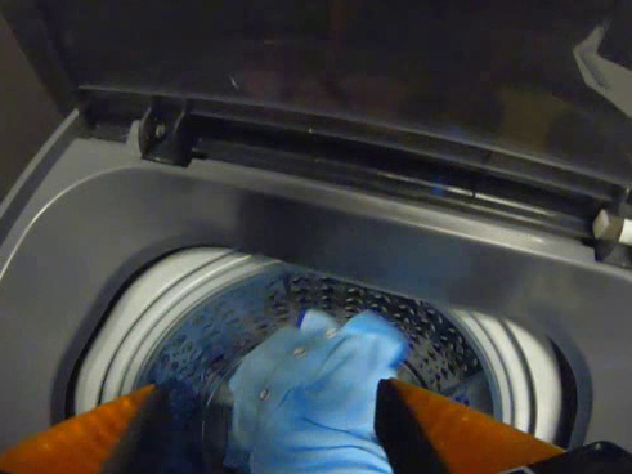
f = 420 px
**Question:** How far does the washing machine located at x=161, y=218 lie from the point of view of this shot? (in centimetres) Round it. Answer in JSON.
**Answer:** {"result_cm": 27}

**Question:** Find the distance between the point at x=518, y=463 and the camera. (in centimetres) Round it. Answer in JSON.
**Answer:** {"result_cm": 8}

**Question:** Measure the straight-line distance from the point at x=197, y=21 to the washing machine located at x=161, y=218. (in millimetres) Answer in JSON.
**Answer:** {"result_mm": 154}

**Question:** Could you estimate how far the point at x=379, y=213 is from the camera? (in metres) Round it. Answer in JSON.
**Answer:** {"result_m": 0.21}

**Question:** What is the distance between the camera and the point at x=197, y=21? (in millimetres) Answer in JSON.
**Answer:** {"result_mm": 173}

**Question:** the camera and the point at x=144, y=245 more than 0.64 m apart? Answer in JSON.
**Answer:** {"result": false}

